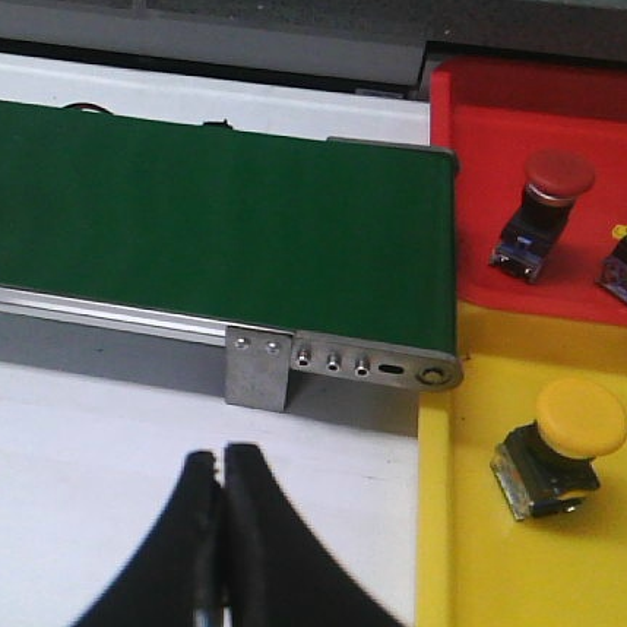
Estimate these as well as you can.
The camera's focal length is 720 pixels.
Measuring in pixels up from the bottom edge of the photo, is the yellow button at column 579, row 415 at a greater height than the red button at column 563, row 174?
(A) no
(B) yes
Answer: A
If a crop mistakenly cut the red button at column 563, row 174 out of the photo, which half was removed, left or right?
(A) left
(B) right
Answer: B
